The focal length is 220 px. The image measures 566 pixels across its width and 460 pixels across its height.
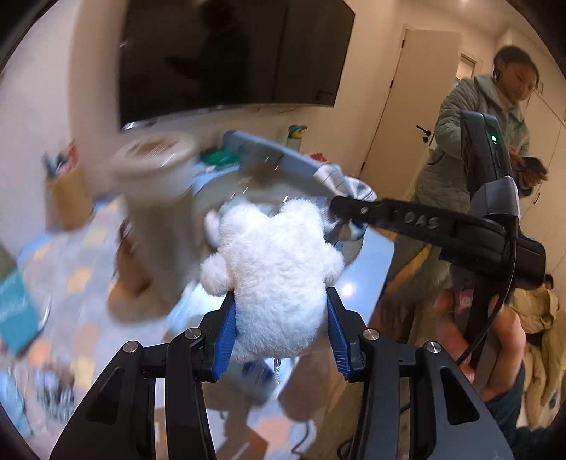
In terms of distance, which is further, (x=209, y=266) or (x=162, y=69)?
(x=162, y=69)

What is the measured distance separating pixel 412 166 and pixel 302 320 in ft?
6.542

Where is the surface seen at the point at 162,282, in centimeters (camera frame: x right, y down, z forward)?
(-11.4, 4.4, 18.7)

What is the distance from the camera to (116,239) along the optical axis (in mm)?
280

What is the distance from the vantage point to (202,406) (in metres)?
0.048

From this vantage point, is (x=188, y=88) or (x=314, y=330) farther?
(x=188, y=88)

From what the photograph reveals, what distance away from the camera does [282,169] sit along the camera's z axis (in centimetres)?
42.2

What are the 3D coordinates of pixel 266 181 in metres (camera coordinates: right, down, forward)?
(-0.026, -0.108, 0.410)

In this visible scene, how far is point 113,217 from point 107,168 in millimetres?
133

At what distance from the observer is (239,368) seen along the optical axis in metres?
0.197

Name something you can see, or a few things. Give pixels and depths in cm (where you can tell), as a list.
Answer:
- white plush toy (276,280): 10.4 cm
- tall cup (159,219)

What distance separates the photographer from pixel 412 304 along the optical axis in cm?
104.4

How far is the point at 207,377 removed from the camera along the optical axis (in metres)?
0.061

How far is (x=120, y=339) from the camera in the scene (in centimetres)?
18.0

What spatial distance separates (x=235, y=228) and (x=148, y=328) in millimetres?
188

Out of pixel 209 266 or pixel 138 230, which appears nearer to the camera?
pixel 209 266

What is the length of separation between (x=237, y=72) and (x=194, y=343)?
20.53 inches

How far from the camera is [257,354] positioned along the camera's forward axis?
101 mm
